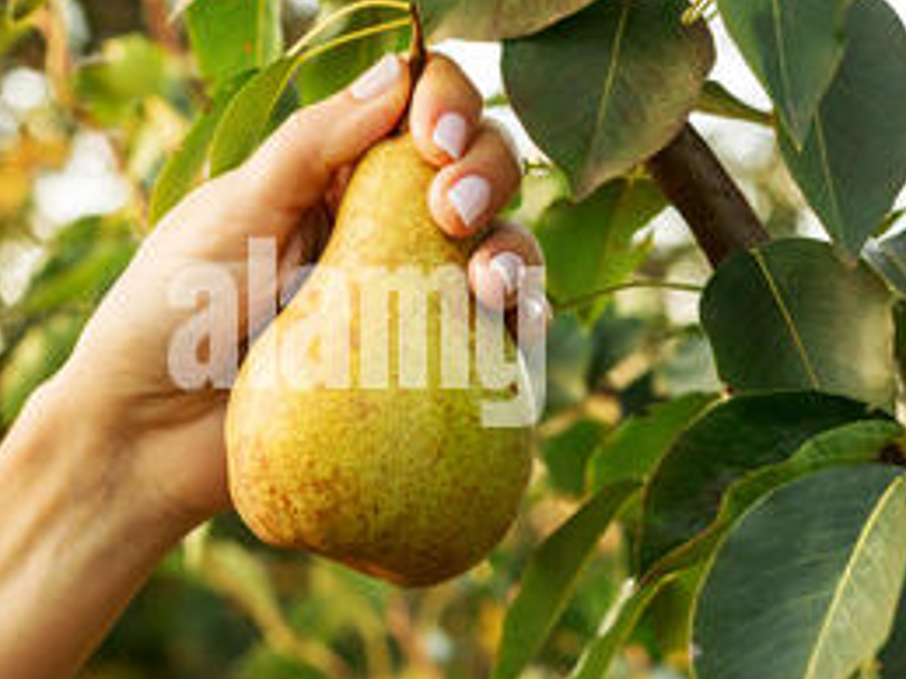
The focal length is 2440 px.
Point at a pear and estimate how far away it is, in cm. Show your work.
Position in the image: (383, 397)
Opposite edges: (379, 575), (393, 138)
Apparent size = √((393 - 379)² + (575 - 138)²) = 437 px
Physical size ≈ 11.0 cm
Distance = focal length · physical size / apparent size = 2440 · 11.0 / 437 = 61.4 cm
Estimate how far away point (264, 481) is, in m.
0.615
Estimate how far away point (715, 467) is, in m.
0.610
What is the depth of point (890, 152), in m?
0.586
